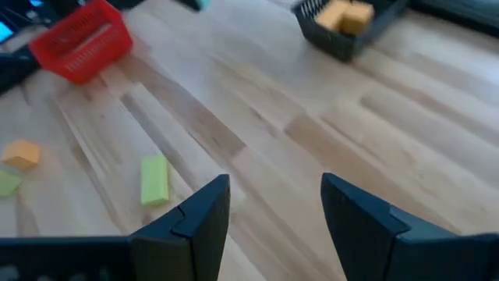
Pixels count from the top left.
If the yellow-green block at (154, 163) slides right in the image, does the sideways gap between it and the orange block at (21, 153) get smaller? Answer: no
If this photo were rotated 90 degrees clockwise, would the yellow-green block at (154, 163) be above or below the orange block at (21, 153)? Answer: below
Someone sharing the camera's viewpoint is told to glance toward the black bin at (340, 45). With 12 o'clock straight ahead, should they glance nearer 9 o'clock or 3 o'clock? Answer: 3 o'clock
